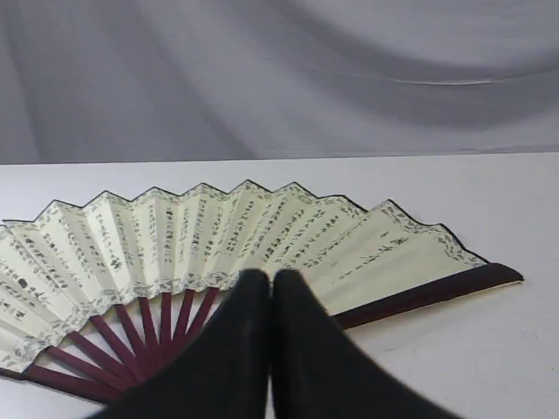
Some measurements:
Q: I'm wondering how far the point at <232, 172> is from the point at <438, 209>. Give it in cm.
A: about 25.4 cm
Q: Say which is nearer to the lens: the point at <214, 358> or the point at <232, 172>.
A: the point at <214, 358>
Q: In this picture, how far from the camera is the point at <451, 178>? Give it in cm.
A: about 65.8 cm
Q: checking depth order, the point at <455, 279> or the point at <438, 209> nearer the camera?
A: the point at <455, 279>
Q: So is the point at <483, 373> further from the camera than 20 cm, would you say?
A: yes
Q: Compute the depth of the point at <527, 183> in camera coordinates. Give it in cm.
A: about 64.5 cm
